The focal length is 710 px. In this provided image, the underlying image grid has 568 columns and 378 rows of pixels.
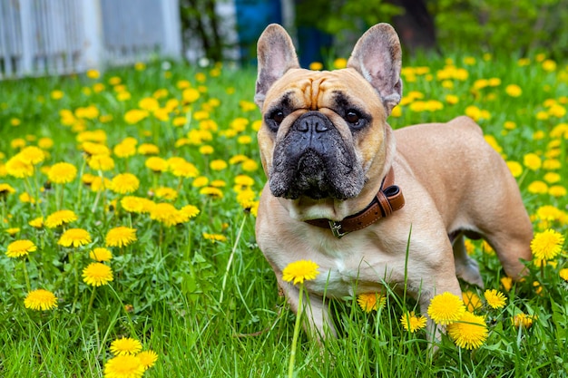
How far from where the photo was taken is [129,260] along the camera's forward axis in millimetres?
3174

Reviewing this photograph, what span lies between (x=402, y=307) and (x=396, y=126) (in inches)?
126

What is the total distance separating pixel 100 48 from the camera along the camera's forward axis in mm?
9680

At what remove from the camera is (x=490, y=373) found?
251cm

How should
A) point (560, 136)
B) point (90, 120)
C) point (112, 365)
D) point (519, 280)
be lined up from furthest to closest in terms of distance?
1. point (90, 120)
2. point (560, 136)
3. point (519, 280)
4. point (112, 365)

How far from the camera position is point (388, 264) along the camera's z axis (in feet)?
9.14

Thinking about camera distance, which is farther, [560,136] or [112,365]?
[560,136]

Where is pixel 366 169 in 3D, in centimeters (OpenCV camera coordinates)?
(32, -8, 276)

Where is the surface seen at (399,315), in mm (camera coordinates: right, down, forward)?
(488, 535, 2990)

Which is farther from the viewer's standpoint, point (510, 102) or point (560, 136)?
point (510, 102)

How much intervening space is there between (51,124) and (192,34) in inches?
323

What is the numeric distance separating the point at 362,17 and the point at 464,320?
31.9ft

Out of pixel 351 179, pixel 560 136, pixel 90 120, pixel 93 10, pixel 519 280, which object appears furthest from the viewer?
pixel 93 10

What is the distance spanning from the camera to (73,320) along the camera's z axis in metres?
2.98

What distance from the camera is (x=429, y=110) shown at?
17.6ft

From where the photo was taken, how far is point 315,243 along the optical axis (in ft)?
9.49

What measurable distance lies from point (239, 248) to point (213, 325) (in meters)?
0.60

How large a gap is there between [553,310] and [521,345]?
0.24 m

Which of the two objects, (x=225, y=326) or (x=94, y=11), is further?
(x=94, y=11)

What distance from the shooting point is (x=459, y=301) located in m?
2.42

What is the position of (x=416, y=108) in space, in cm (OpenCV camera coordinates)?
(98, -60, 524)

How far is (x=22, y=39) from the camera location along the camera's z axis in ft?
28.3

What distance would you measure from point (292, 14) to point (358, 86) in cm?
1355
